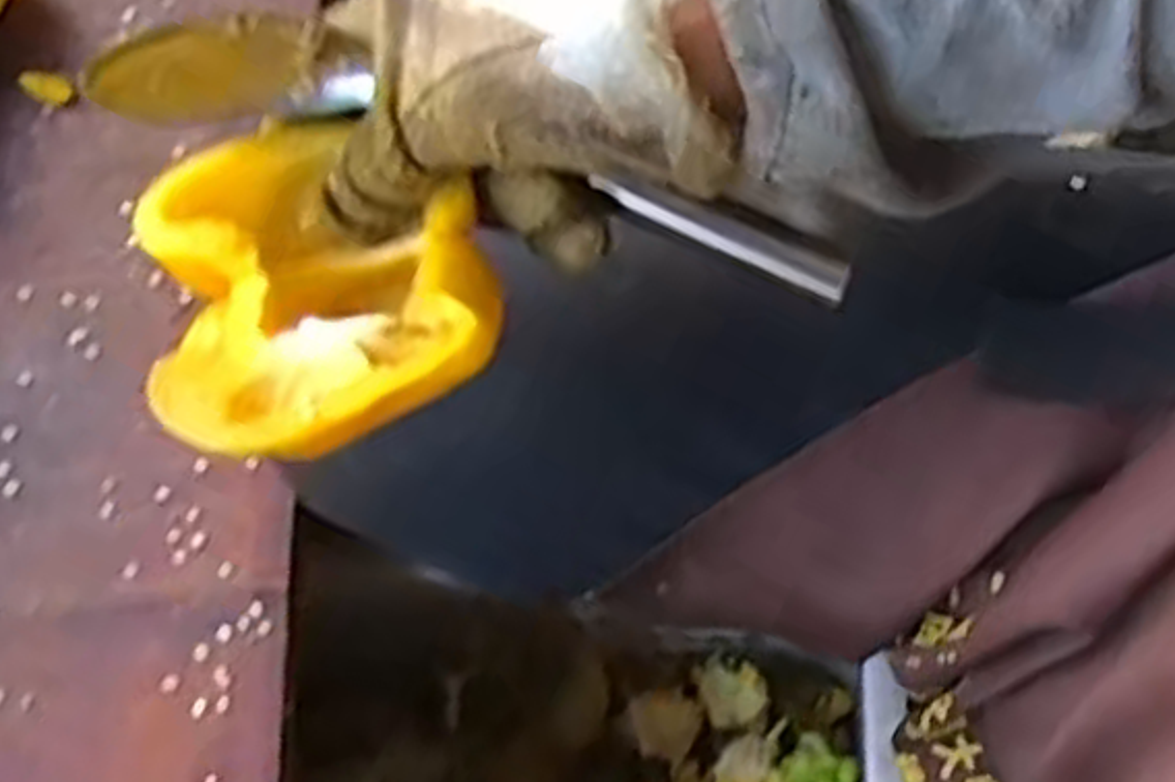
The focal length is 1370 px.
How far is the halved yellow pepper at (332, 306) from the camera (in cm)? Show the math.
Opposite edges: (142, 253), (486, 255)
Physical size ≈ 9.0 cm
Size in pixels = √((486 - 142)² + (255 - 253)²) = 344 px
Depth = focal length × physical size / size in pixels = 1370 × 9.0 / 344 = 35.8 cm
